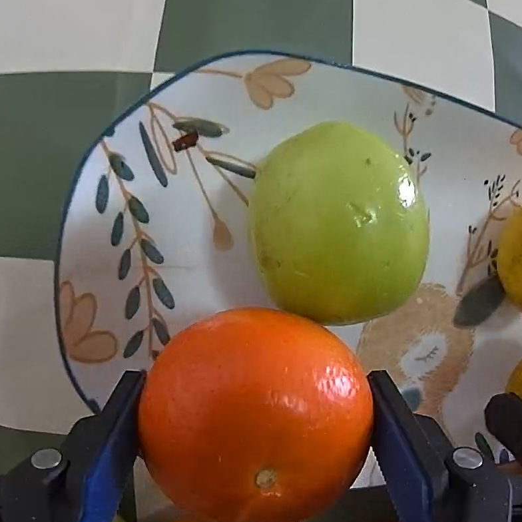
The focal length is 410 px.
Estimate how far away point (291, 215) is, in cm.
10.4
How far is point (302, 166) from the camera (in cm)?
10.4
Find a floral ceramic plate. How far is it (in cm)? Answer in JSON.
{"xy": [155, 242], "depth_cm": 13.7}
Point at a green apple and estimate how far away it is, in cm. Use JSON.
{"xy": [340, 234], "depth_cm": 10.2}
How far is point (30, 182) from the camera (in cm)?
13.7
